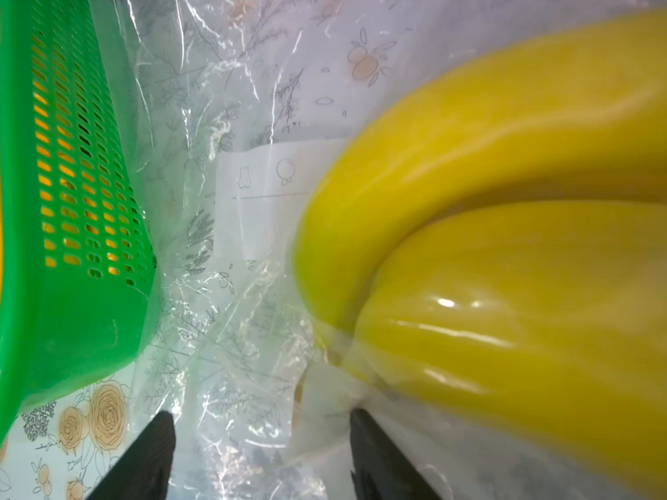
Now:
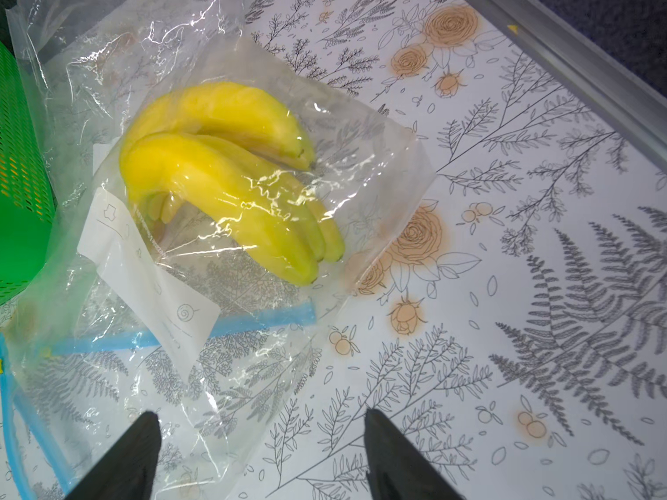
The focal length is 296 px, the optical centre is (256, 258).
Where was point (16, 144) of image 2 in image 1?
[93, 143]
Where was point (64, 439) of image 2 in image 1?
out of view
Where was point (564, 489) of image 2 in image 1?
out of view
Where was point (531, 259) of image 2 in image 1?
out of view
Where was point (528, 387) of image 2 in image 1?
out of view
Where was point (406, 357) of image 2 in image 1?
out of view
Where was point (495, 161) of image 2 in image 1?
out of view
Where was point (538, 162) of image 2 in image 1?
out of view
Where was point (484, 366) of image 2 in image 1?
out of view
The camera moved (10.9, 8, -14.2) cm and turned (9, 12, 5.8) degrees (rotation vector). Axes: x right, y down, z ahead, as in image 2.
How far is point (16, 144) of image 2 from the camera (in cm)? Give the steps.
Match in image 1: (93, 143)
Lens distortion: small, but non-square pixels can throw off triangulation
Depth by eye: about 28.7 cm
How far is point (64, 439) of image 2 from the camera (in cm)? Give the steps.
Match in image 1: out of view, so can't triangulate
Depth by eye: about 25.1 cm
